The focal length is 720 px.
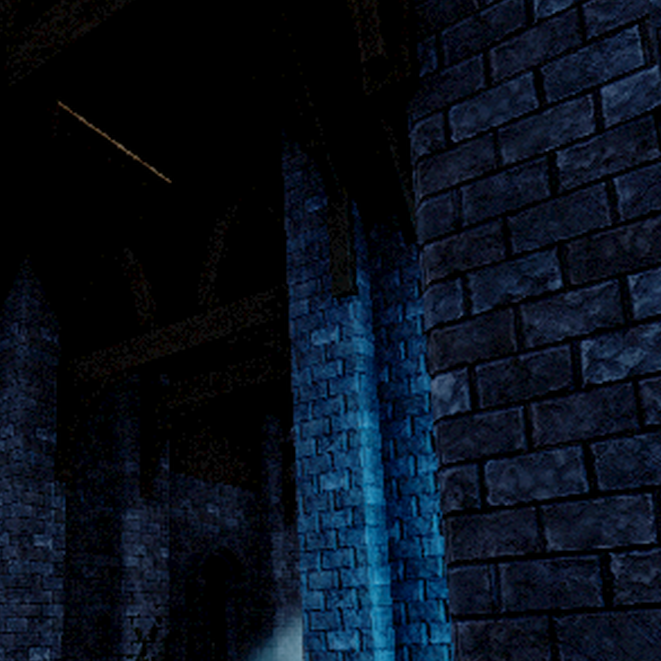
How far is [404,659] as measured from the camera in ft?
19.9

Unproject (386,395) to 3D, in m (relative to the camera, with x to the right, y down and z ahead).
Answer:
(0.55, 0.68, 7.09)

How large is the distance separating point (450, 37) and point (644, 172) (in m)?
1.14

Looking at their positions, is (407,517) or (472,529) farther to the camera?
(407,517)

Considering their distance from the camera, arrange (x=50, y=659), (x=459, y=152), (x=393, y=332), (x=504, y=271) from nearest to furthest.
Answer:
(x=504, y=271), (x=459, y=152), (x=393, y=332), (x=50, y=659)

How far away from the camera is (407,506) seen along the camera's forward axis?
6570mm

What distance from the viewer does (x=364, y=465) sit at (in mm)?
6635

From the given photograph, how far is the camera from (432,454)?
21.7 feet

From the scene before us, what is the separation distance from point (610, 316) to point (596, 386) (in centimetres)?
26

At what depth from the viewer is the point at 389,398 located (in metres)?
7.07

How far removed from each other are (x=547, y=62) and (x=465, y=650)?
2320 mm

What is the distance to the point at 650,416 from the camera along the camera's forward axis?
2457mm

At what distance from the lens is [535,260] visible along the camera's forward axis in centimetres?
288

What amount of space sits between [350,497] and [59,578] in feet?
16.8

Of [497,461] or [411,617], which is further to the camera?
[411,617]

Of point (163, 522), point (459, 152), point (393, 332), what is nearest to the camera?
point (459, 152)

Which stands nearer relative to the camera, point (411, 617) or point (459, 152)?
point (459, 152)

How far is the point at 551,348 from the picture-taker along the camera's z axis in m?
2.72

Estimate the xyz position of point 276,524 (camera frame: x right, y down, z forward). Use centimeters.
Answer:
(-108, 392, 1395)

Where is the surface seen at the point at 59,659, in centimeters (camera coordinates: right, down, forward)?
(-364, 440, 892)

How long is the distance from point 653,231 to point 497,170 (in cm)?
69

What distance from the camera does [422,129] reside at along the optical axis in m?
3.38

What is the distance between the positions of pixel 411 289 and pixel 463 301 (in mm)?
4379
